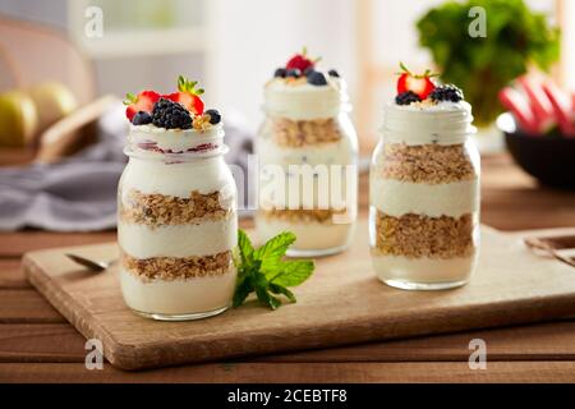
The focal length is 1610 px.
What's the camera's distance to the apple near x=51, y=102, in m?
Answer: Close to 1.745 meters.
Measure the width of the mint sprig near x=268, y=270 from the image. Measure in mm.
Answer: Just about 55 millimeters.
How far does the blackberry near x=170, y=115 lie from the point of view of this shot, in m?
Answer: Roughly 1.080 meters.
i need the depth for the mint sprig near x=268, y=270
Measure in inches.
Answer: Around 45.6 inches.
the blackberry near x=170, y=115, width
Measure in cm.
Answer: The blackberry near x=170, y=115: about 1.8 centimeters.
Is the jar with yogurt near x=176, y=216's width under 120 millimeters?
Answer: yes
